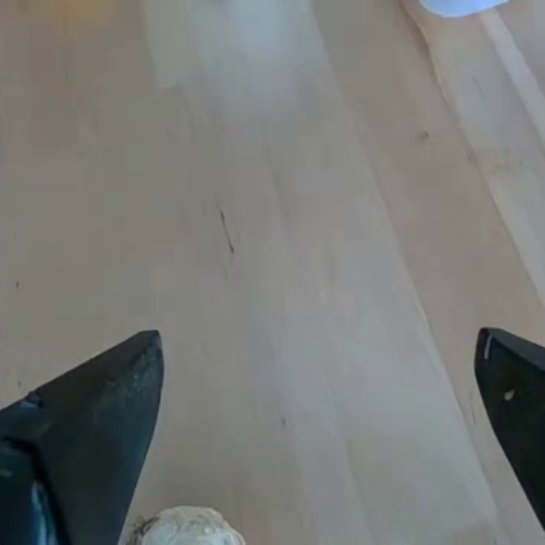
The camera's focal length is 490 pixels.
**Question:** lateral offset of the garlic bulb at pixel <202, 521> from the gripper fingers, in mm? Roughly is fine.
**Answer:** Left: 33 millimeters.

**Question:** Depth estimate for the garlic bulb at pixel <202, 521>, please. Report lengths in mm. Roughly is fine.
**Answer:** Around 167 millimeters.

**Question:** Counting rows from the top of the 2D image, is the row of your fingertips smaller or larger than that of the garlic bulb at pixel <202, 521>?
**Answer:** Smaller.

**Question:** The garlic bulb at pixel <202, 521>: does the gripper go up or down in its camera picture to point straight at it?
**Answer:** Down.

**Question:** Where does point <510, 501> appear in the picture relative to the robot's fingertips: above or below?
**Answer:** Below.

